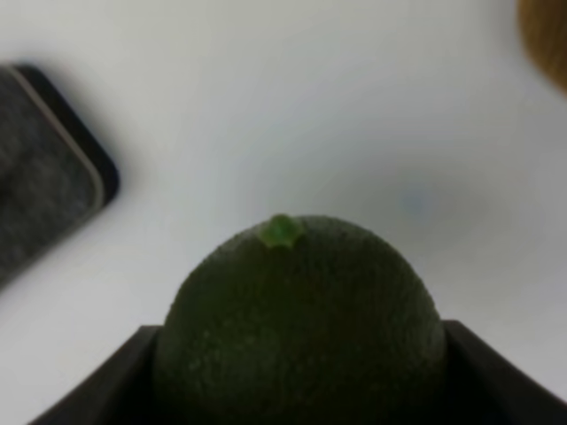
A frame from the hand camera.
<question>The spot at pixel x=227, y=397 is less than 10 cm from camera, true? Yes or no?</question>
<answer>Yes.</answer>
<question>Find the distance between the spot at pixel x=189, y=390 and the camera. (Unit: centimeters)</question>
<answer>8.6 cm.</answer>
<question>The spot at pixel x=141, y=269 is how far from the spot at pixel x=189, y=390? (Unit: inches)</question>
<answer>4.1 in.</answer>
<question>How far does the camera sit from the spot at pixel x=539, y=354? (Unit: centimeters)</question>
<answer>17.4 cm.</answer>
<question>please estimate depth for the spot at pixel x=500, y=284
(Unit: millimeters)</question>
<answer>168 mm.</answer>
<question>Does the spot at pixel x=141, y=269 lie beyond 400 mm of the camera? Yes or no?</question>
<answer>No.</answer>
